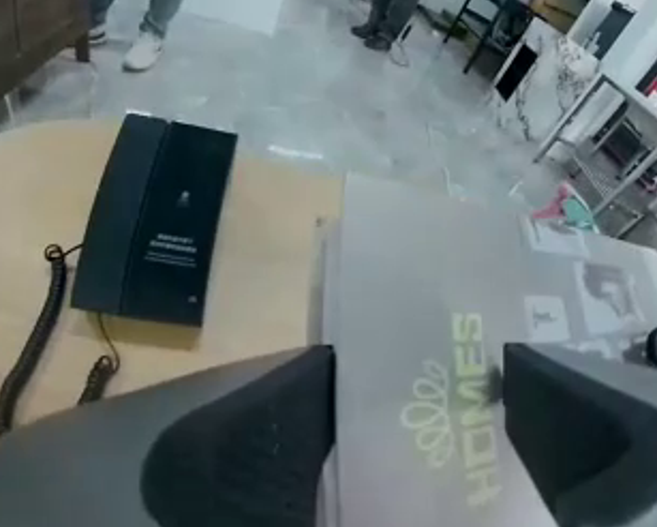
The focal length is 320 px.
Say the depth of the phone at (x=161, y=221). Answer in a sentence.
Relative to the camera, the phone at (x=161, y=221) sits at a depth of 0.29 m.
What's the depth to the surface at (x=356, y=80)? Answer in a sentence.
Looking through the camera, the surface at (x=356, y=80) is about 1.65 m away.
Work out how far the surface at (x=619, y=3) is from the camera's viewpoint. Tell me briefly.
The depth at the surface at (x=619, y=3) is 1.27 m.
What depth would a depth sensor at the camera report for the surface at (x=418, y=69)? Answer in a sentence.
The distance from the camera to the surface at (x=418, y=69) is 2.08 m.
